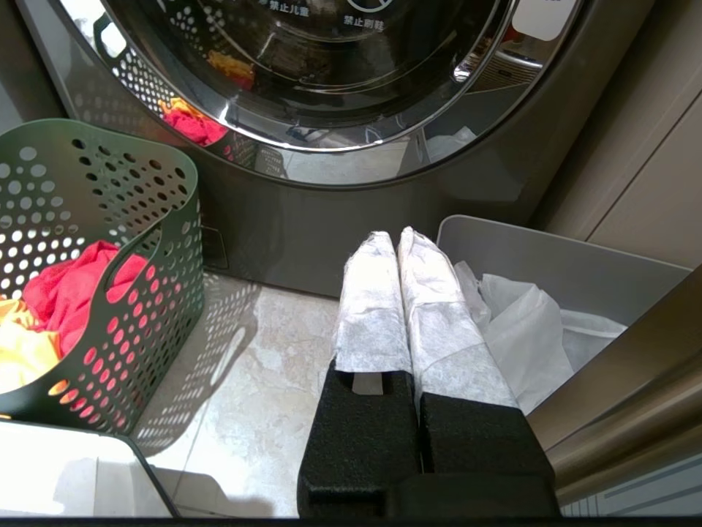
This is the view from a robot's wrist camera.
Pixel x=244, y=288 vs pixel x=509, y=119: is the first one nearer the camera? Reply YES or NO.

NO

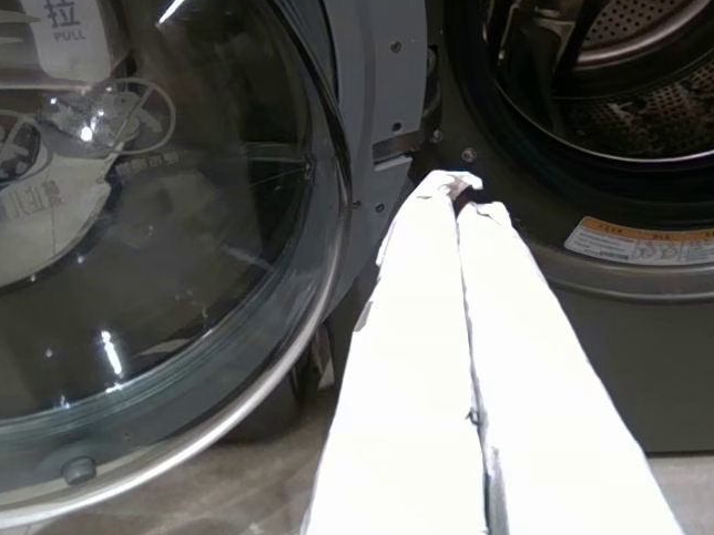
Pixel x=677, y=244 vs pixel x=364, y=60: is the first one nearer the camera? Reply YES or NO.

NO

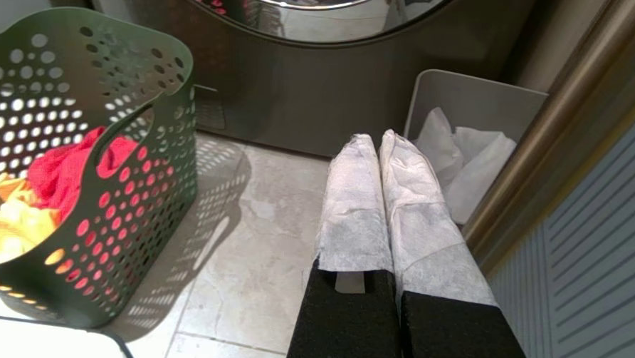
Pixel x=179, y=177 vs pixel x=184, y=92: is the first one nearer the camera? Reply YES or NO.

NO

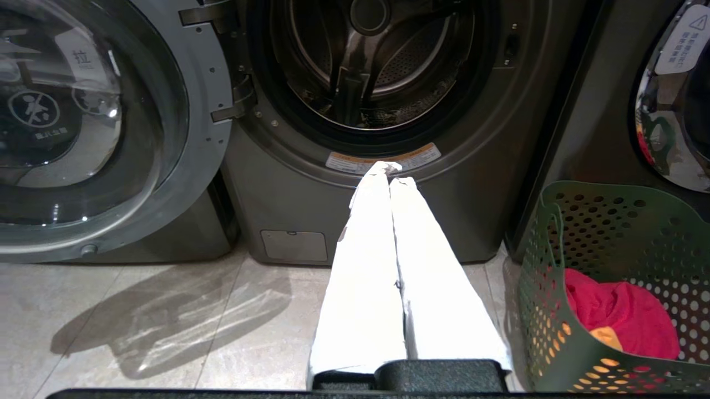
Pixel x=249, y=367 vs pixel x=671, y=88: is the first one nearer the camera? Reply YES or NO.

NO

